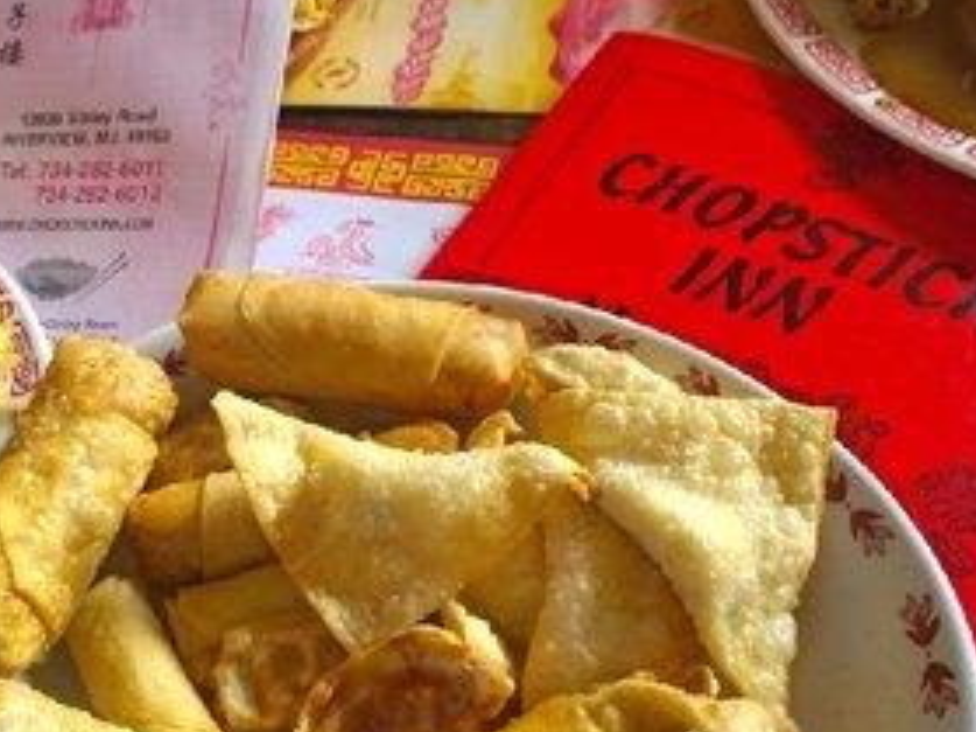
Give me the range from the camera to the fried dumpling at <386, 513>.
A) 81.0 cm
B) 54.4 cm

B)

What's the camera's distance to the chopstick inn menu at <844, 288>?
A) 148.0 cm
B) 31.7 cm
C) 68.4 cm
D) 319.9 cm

C)

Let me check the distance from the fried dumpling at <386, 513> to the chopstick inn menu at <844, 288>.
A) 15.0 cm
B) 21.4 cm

B)

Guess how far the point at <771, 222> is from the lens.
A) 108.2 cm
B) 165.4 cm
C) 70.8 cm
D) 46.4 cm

C)

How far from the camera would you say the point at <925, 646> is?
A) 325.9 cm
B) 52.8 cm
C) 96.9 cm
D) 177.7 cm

B)

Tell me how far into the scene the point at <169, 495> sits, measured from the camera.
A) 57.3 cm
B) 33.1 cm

A)

